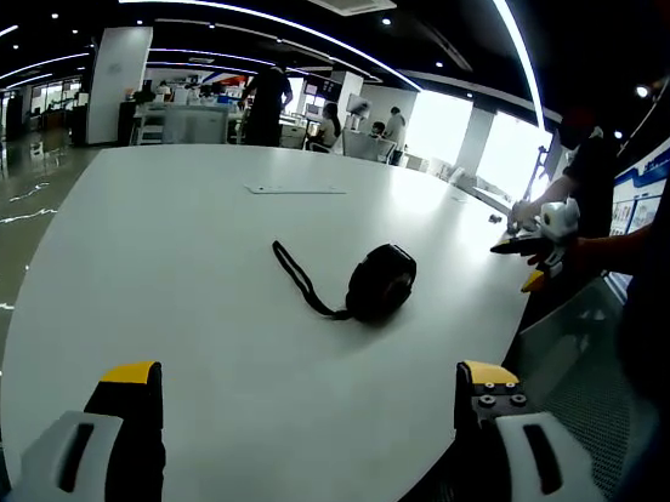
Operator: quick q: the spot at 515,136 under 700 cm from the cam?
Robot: Yep
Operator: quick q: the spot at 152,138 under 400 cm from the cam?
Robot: Yep
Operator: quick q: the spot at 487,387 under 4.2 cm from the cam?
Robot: Nope
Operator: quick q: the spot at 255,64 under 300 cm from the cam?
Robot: Nope
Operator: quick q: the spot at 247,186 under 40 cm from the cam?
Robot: Nope
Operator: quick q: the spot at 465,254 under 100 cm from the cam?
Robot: Yep
